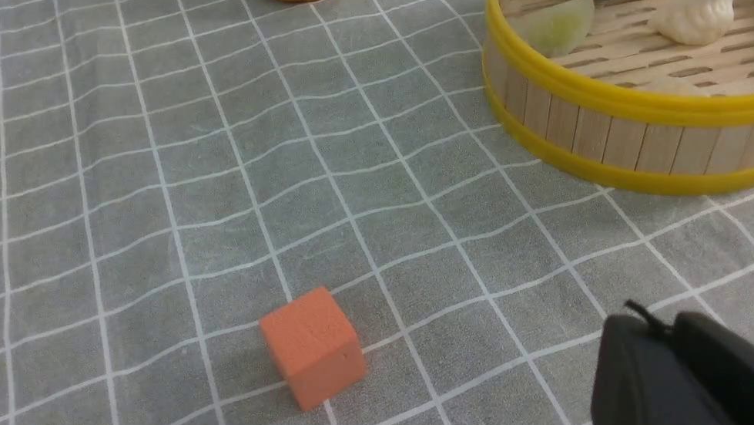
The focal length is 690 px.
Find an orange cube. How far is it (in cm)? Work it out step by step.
Position in the image: (309, 335)
Endpoints: (290, 302), (338, 391)
Size in the image = √((338 - 290)² + (391 - 302)²) = 101 px
Actual size ≈ 4.8 cm
Depth = focal length × actual size / size in the image = 690 × 4.8 / 101 = 32.8 cm
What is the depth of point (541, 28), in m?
0.45
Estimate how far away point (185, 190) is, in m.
0.44
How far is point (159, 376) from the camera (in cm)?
34.7
